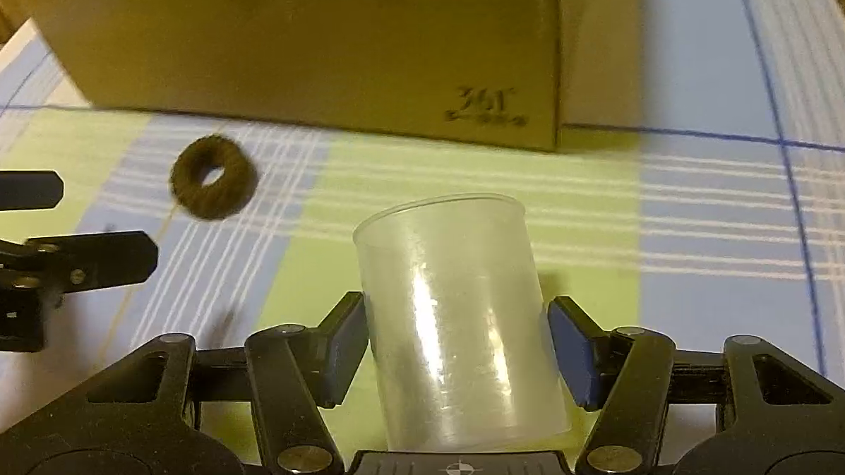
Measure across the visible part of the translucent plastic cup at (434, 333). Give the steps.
Physical span ≈ 4.6 cm
Endpoints: (370, 345), (545, 313)
Span in the image = √((545 - 370)² + (345 - 313)²) = 178 px
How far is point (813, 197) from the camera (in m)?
0.204
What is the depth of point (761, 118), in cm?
23.8
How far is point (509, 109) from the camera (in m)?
0.224
